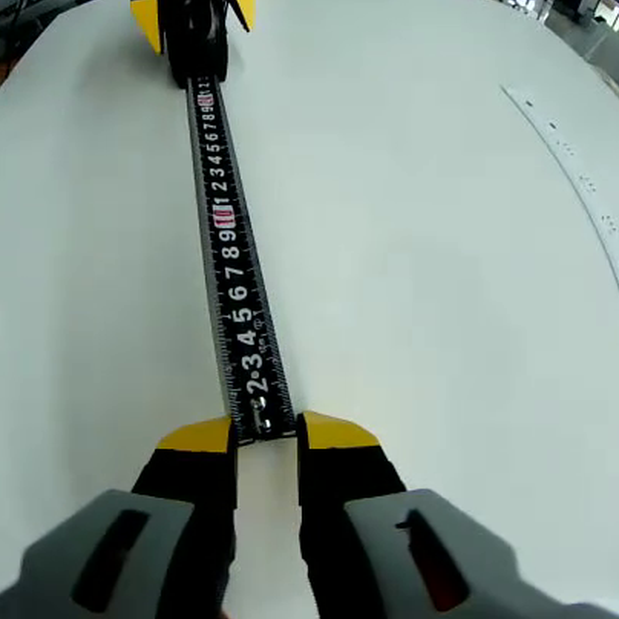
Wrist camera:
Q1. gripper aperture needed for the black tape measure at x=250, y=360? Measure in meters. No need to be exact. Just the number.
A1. 0.02

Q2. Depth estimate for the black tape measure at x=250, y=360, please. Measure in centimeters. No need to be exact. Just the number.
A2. 12

